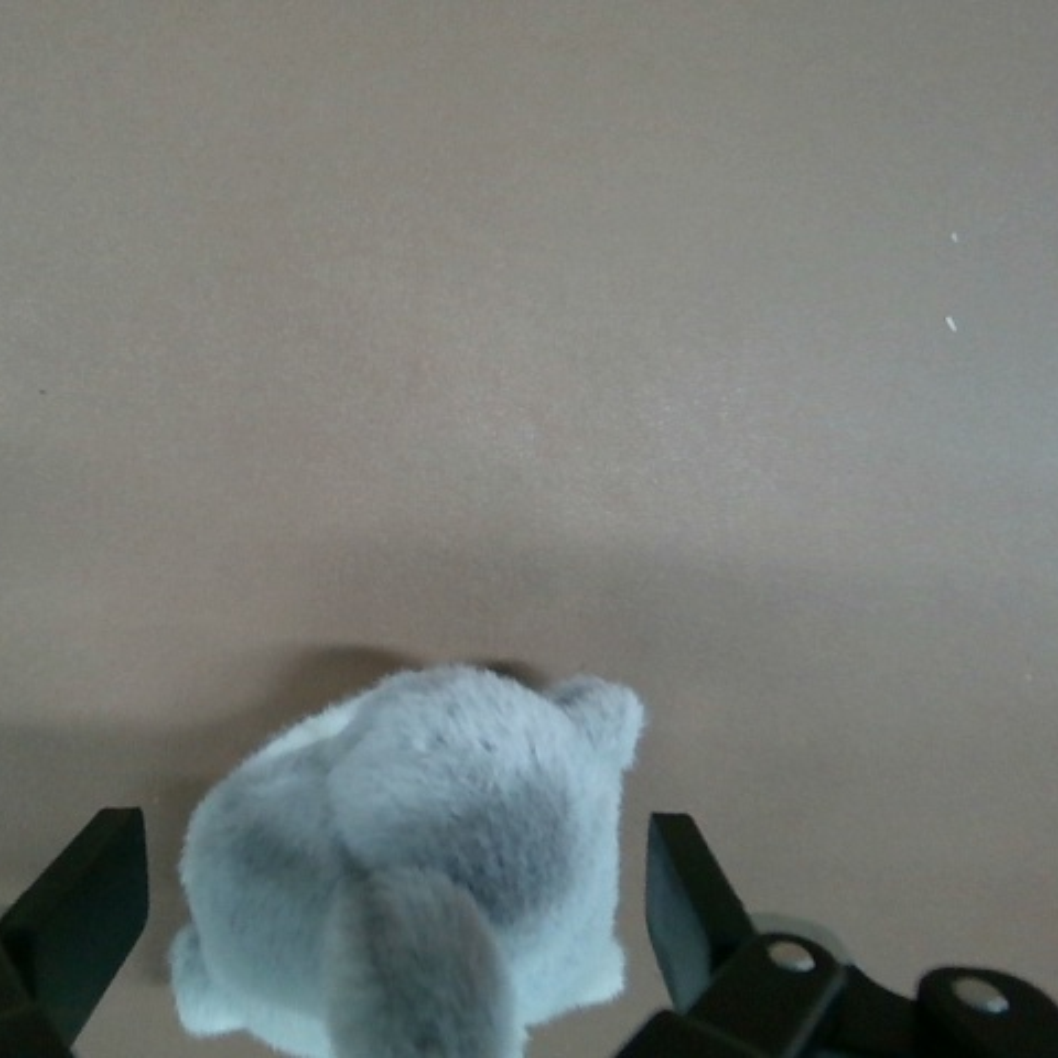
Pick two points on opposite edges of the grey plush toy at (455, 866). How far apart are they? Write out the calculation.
Physical size ≈ 8.4 cm
Endpoints: (183, 846), (618, 879)
Size in pixels = √((618 - 183)² + (879 - 846)²) = 436 px
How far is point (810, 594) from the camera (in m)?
0.242
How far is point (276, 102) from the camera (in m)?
0.192
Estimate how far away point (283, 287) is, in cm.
19.7
